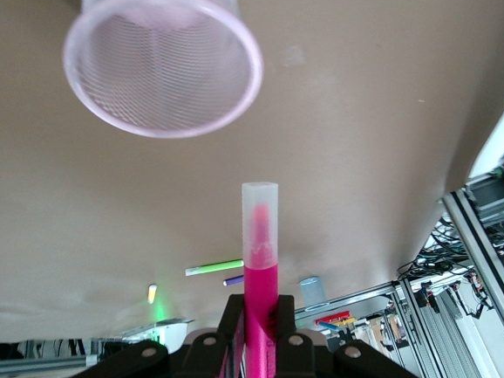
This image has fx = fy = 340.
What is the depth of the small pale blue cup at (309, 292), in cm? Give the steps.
True span ~ 9.2 cm
Edges: (301, 295), (323, 289)
Span in pixels = sqrt((323 - 301)**2 + (295 - 289)**2) = 23 px
Distance = focal length * true span / span in pixels = 340 * 9.2 / 23 = 136.0 cm
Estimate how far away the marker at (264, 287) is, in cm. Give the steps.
True span ~ 1.4 cm
Edges: (244, 287), (277, 287)
Span in pixels = 277 - 244 = 33 px
Distance = focal length * true span / span in pixels = 340 * 1.4 / 33 = 14.4 cm
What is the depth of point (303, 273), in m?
1.11
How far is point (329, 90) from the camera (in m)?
0.35
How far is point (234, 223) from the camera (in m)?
0.60
